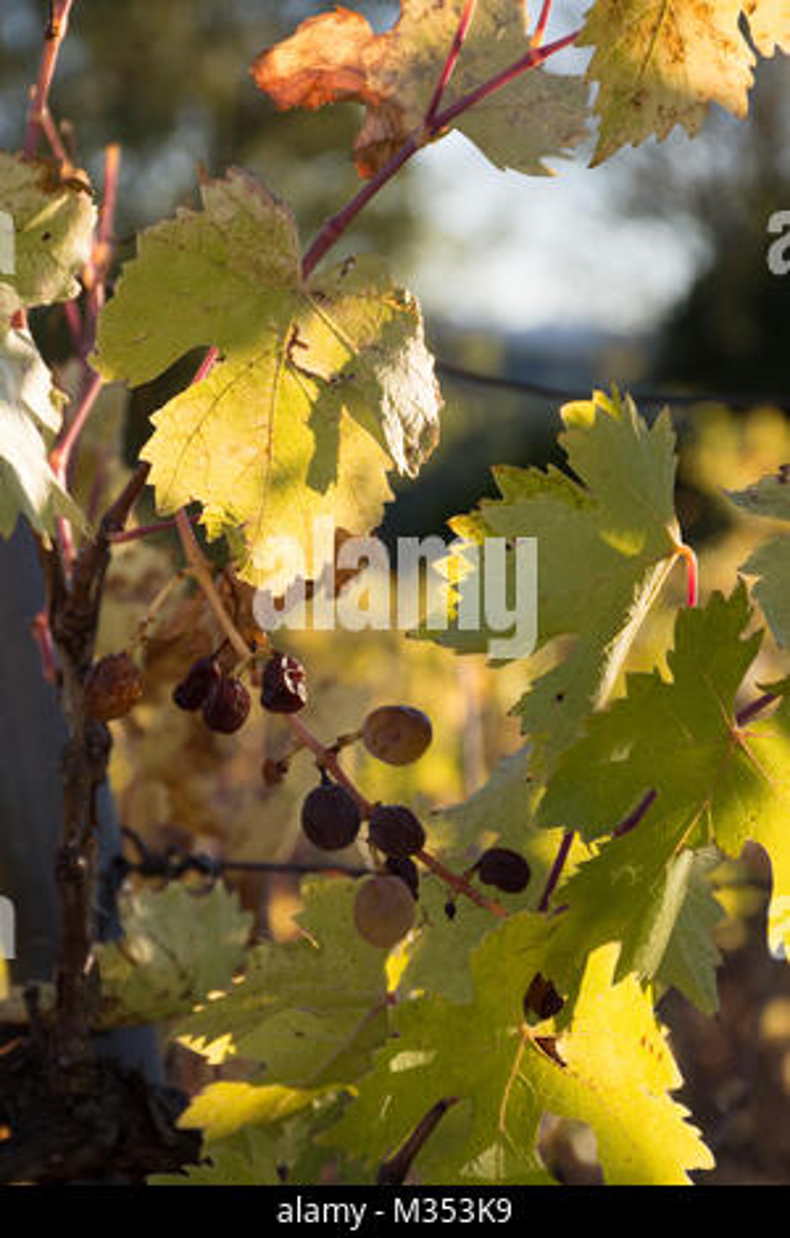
<question>How big is the vine stem at [298, 725] along its longest side, in millimetres?</question>
<answer>98 millimetres.</answer>
<question>Before the grasp: does the grape leaf at [269, 375] fit within a 100 millimetres grip aperture?</question>
<answer>Yes.</answer>
<question>How much jaw opening does the shriveled grape at [383, 910] require, in millimetres?</question>
<answer>14 millimetres.</answer>
<question>what is distance of the thin branch at [420, 143] to the camera
Report lengths in millimetres.</question>
<answer>463 millimetres.</answer>
<question>Find the depth of the shriveled grape at [383, 910]. Report lengths in millimetres.</question>
<answer>465 millimetres.</answer>
